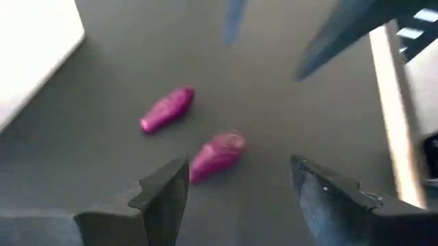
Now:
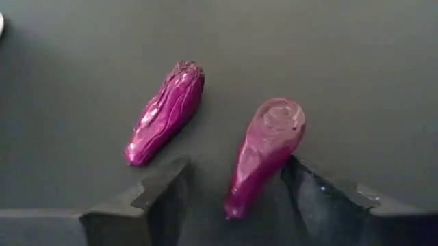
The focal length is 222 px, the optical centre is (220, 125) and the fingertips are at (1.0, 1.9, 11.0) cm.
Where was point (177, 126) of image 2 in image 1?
[172, 116]
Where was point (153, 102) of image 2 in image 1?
[163, 99]
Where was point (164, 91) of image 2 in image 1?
[171, 95]
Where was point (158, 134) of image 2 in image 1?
[162, 118]
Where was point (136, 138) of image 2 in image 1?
[149, 117]
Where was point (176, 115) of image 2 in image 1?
[175, 110]
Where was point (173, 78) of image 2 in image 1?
[177, 91]
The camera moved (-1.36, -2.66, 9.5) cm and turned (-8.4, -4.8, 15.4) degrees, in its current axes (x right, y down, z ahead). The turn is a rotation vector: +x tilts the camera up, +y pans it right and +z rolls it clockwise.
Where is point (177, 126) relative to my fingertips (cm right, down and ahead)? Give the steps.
Same point in image 1: (172, 116)
Lens distortion: small
Corrected for the turn = (172, 116) rotated by (8.4, 4.8, -15.4) degrees = (185, 94)
Shift in y = 94 - 126 = -32 px
Pixels from centre = 94 - 125 = -31 px
Depth = (focal length * move down - pixels from centre * move ahead) / shift = (222 * (-2.66) - (-31) * 9.5) / (-32) = (-590.52 - (-294.5)) / (-32) = -296.02 / (-32) = 9.3 cm
Right of the camera = (x - centre x) * depth / focal length = (177 - 220) * 9.3 / 222 = -1.8 cm
Down from the camera = (y - centre y) * depth / focal length = (126 - 125) * 9.3 / 222 = 0.0 cm
From the fingertips = (right, down, depth) - fingertips = (-1.8, 0.0, 9.3) - (1.0, 1.9, 11.0) = (-2.8, -1.9, -1.7) cm
Would the fingertips close on that exact spot? no
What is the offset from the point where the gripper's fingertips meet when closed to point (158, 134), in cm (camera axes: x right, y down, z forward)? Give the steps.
Same point in image 1: (162, 118)
Lens distortion: small
Corrected for the turn = (162, 118) rotated by (8.4, 4.8, -15.4) degrees = (177, 99)
Shift in y = 99 - 134 = -35 px
Pixels from centre = 99 - 125 = -26 px
Depth = (focal length * move down - pixels from centre * move ahead) / shift = (222 * (-2.66) - (-26) * 9.5) / (-35) = (-590.52 - (-247)) / (-35) = -343.52 / (-35) = 9.8 cm
Right of the camera = (x - centre x) * depth / focal length = (158 - 220) * 9.8 / 222 = -2.7 cm
Down from the camera = (y - centre y) * depth / focal length = (134 - 125) * 9.8 / 222 = 0.4 cm
From the fingertips = (right, down, depth) - fingertips = (-2.7, 0.4, 9.8) - (1.0, 1.9, 11.0) = (-3.7, -1.5, -1.2) cm
Would the fingertips close on that exact spot? maybe
